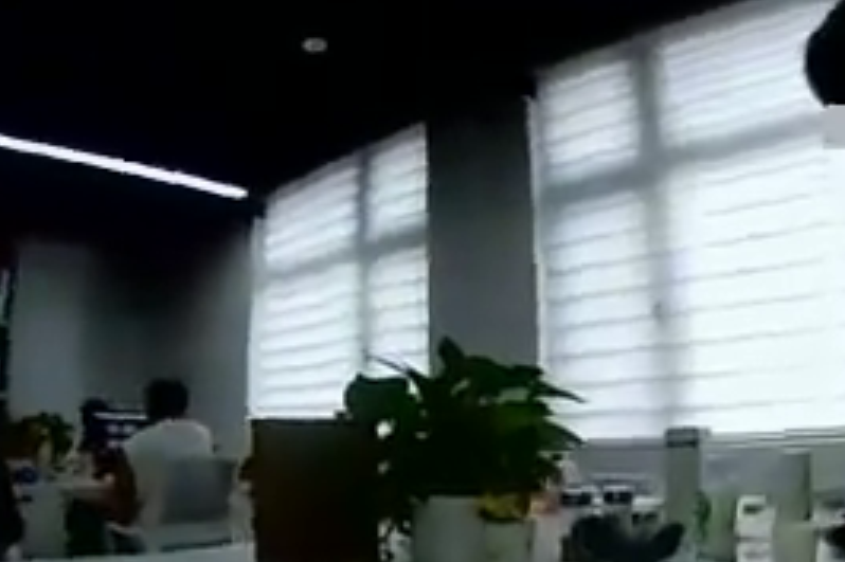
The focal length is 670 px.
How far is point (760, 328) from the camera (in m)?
2.287
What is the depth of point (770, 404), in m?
2.249
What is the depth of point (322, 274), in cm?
404.4
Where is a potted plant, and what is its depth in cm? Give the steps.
Location: (468, 430)
Endpoints: (380, 488), (560, 425)
Apparent size = sqrt((560 - 380)^2 + (488 - 425)^2) = 191 px
Real size: about 29.3 cm
Distance from the camera = focal length * real size / apparent size = 670 * 29.3 / 191 = 102.8 cm
